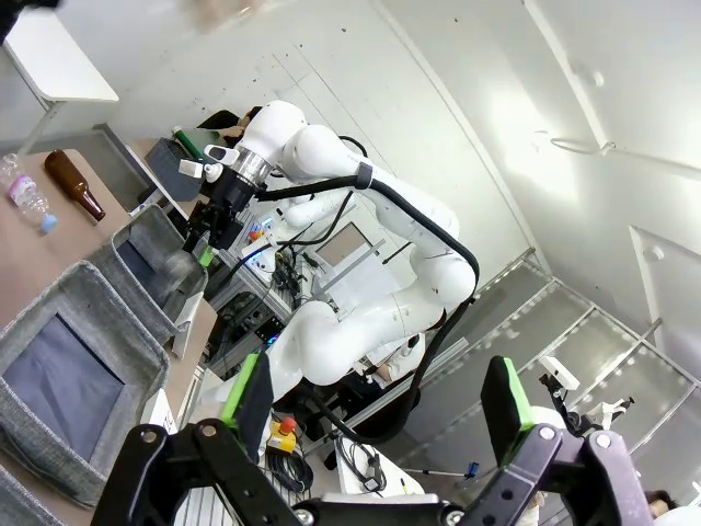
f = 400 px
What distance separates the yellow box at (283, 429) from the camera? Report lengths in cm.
100.9
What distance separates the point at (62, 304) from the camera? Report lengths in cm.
49.5
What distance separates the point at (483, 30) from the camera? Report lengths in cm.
222.5
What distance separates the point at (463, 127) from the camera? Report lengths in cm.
317.0
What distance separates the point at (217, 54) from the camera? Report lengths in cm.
251.4
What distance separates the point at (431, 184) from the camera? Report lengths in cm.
334.4
